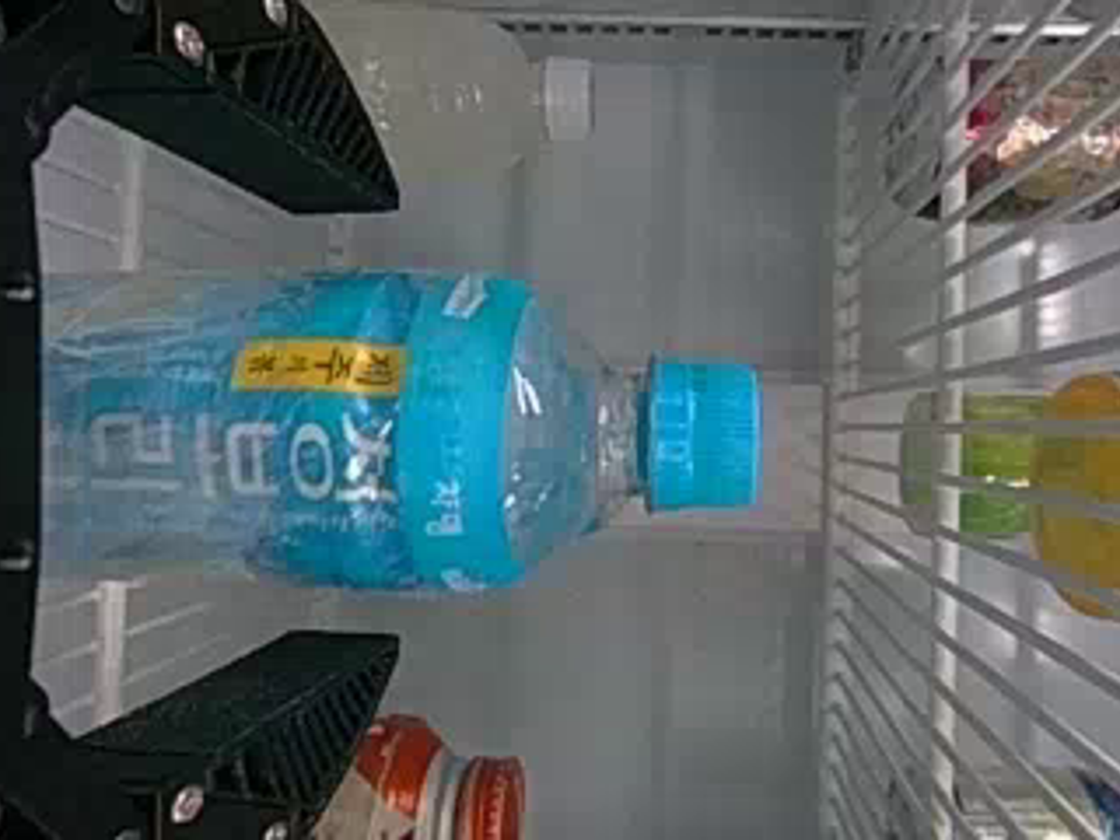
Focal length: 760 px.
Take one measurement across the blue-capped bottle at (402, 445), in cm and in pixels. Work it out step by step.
Physical span ≈ 5.9 cm
Opposite edges: (402, 274), (402, 589)
Apparent span = 589 − 274 = 315 px
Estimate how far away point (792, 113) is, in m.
0.436
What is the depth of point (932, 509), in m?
0.263
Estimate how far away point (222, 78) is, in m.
0.123
